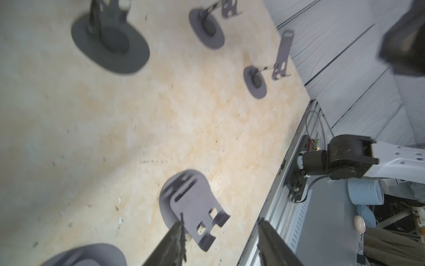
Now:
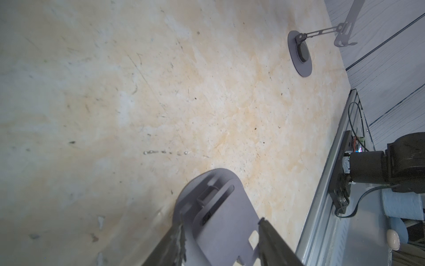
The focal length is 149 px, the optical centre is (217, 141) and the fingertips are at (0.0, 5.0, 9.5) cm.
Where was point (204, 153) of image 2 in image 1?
[179, 160]
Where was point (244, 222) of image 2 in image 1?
[205, 201]
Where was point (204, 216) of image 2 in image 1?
[177, 196]
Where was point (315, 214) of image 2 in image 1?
[272, 201]
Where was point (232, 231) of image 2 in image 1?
[196, 206]
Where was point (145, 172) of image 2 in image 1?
[142, 173]
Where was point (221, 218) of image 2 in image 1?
[188, 198]
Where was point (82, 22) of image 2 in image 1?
[105, 95]
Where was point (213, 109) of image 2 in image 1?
[184, 132]
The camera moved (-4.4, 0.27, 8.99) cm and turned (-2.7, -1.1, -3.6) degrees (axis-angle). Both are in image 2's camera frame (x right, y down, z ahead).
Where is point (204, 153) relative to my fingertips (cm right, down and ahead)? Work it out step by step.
In image 1: (179, 160)
Lens distortion: small
Without the rotation = (179, 160) rotated by (2.7, 1.1, 3.6) degrees = (181, 151)
Shift in x = 181 - 204 = -23 px
Pixels from centre = 181 - 217 = -36 px
Depth = (focal length * move right - pixels from centre * move ahead) / shift = (149 * (-4.4) - (-36) * 8.99) / (-23) = (-655.6 - (-323.64)) / (-23) = -331.96 / (-23) = 14.4 cm
Right of the camera = (x - centre x) * depth / focal length = (204 - 217) * 14.4 / 149 = -1.3 cm
Down from the camera = (y - centre y) * depth / focal length = (153 - 141) * 14.4 / 149 = 1.2 cm
Offset = (right, down, depth) - fingertips = (-1.3, 1.2, 14.4) - (0.0, 5.0, 9.5) = (-1.3, -3.8, 4.9) cm
Between the fingers? no
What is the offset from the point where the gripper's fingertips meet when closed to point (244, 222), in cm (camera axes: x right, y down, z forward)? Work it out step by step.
In image 1: (205, 201)
Lens distortion: small
Without the rotation = (205, 201) rotated by (2.7, 1.1, 3.6) degrees = (205, 192)
Shift in x = 205 - 244 = -39 px
Pixels from centre = 205 - 217 = -12 px
Depth = (focal length * move right - pixels from centre * move ahead) / shift = (149 * (-4.4) - (-12) * 8.99) / (-39) = (-655.6 - (-107.88)) / (-39) = -547.72 / (-39) = 14.0 cm
Right of the camera ≈ 2.6 cm
Down from the camera ≈ 7.0 cm
Offset = (right, down, depth) - fingertips = (2.6, 7.0, 14.0) - (0.0, 5.0, 9.5) = (2.6, 2.0, 4.5) cm
Between the fingers? no
